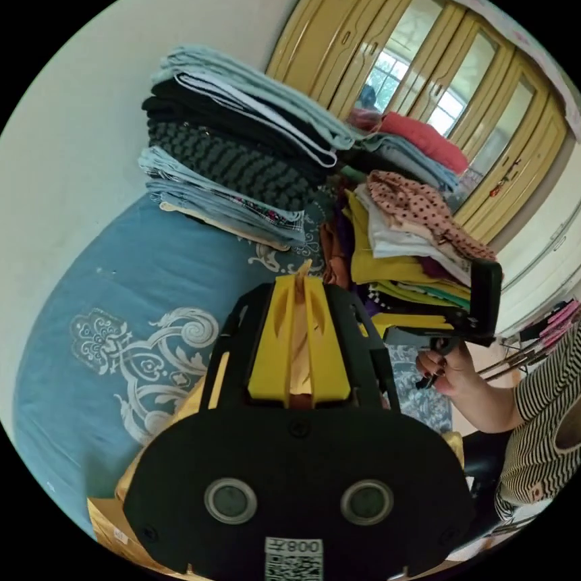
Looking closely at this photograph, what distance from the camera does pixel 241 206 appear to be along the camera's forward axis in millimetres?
362

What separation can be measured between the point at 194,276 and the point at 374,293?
1.215 ft

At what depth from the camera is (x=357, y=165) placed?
53.4 centimetres

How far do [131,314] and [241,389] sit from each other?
0.336 meters

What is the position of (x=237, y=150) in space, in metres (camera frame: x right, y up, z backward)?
(-0.103, 0.259, -0.289)

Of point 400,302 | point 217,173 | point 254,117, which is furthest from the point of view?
point 400,302

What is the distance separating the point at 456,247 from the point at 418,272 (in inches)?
3.70

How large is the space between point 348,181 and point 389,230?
34.6 cm

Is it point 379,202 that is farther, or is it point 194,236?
point 194,236

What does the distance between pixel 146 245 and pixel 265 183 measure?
294 millimetres

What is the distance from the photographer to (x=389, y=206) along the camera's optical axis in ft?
1.017

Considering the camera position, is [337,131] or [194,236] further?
[194,236]

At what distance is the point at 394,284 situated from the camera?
13.49 inches

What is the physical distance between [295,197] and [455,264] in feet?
1.129

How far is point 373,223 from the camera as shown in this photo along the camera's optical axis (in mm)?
337

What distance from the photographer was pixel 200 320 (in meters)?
0.311

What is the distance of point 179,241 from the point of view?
1.250 ft

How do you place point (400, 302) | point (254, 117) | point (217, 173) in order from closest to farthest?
1. point (254, 117)
2. point (217, 173)
3. point (400, 302)

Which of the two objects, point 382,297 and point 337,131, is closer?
point 337,131

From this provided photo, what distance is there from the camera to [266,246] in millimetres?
453

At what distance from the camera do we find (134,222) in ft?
1.187

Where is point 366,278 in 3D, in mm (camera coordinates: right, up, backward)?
(142, 22, -334)

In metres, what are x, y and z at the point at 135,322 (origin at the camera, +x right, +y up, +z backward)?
(-0.270, -0.058, -0.265)
